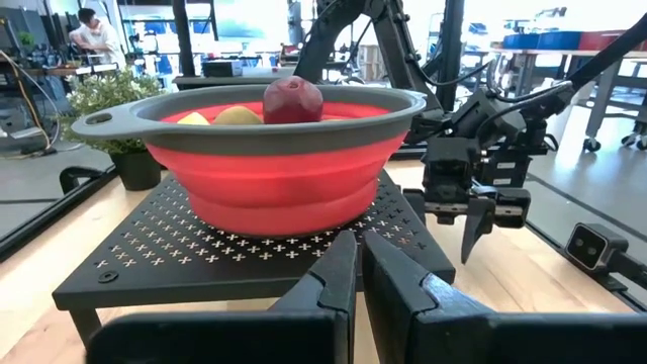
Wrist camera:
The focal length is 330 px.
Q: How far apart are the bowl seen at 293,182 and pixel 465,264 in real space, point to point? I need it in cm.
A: 31.7 cm
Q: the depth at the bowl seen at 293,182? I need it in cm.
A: 16.8 cm
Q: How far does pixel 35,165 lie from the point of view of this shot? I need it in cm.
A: 331.2 cm
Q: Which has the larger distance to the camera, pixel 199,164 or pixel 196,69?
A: Pixel 196,69
